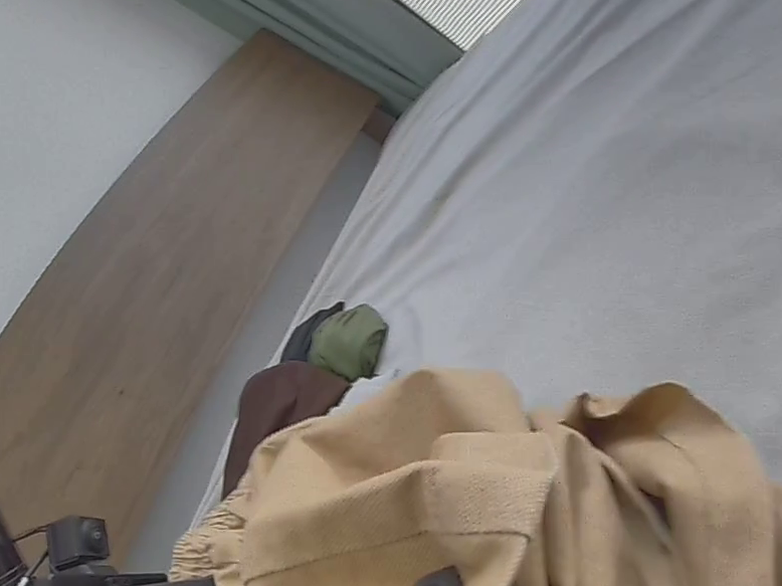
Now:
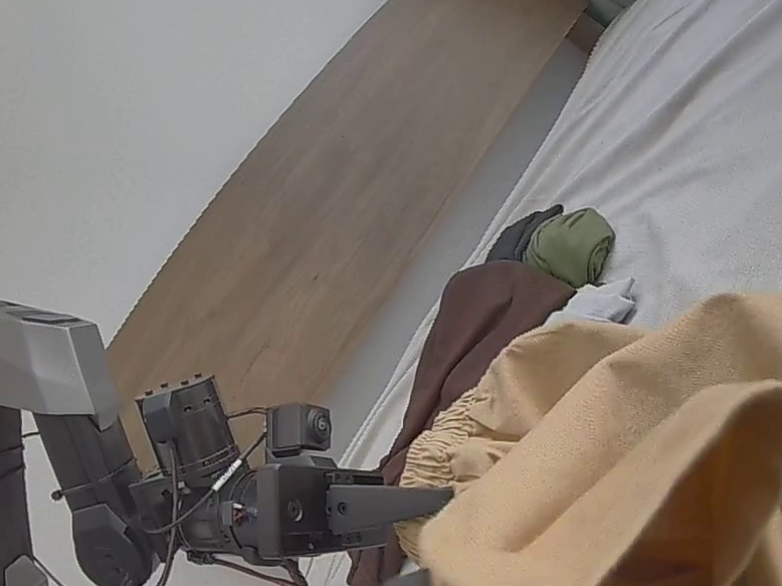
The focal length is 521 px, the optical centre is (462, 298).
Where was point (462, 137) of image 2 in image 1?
[261, 236]
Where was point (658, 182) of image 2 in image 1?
[423, 273]
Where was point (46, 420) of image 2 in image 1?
out of view
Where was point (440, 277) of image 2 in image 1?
[240, 382]
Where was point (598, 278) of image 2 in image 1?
[372, 371]
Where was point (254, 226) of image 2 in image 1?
[55, 342]
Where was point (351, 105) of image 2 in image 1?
[148, 211]
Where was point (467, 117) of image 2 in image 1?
[266, 216]
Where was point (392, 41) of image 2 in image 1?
[189, 145]
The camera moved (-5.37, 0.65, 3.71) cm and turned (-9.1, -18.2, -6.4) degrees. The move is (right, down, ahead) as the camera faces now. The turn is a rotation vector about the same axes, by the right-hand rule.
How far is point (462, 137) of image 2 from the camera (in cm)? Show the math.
Same point in image 1: (261, 236)
Lens distortion: too large to triangulate
Estimated depth ≈ 109.7 cm
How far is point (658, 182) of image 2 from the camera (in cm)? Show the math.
Same point in image 1: (423, 273)
Lens distortion: too large to triangulate
Estimated depth ≈ 48.8 cm
